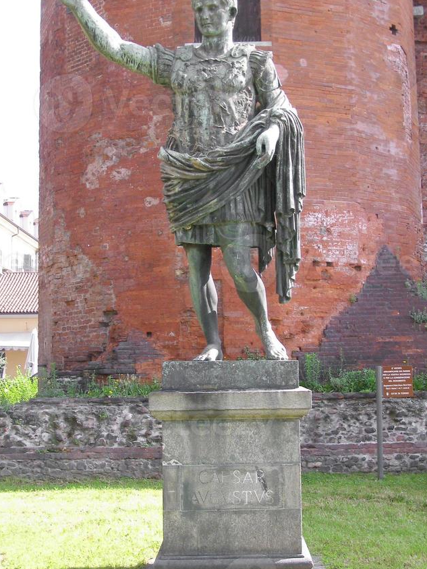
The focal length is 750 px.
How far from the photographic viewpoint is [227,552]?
4.55m

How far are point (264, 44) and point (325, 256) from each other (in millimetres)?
3558

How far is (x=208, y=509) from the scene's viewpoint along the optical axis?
4592mm

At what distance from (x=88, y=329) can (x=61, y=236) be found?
5.81 feet

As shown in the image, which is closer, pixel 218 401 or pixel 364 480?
pixel 218 401

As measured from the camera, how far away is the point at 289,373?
468 cm

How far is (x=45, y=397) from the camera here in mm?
11518

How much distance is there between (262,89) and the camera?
516 cm

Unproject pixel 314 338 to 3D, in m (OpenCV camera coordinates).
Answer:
(1.61, 0.86, 12.04)

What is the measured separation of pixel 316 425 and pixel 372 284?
9.01 feet

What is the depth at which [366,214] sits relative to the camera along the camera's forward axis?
12.5 meters

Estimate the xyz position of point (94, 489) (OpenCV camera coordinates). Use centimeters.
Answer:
(-155, 269, 988)

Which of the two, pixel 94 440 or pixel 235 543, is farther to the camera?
pixel 94 440

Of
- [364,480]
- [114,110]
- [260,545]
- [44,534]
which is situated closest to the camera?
[260,545]

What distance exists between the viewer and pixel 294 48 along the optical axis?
1224 centimetres

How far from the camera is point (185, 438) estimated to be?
15.2ft

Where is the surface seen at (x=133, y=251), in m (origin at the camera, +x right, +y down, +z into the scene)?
(-1.32, -0.55, 12.34)

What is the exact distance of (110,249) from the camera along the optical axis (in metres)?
12.6

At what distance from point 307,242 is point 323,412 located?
2776mm

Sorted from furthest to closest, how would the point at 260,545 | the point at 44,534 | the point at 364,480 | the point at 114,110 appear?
the point at 114,110
the point at 364,480
the point at 44,534
the point at 260,545

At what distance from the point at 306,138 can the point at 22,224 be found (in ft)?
125

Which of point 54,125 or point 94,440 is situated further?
point 54,125

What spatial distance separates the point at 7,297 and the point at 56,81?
22428mm
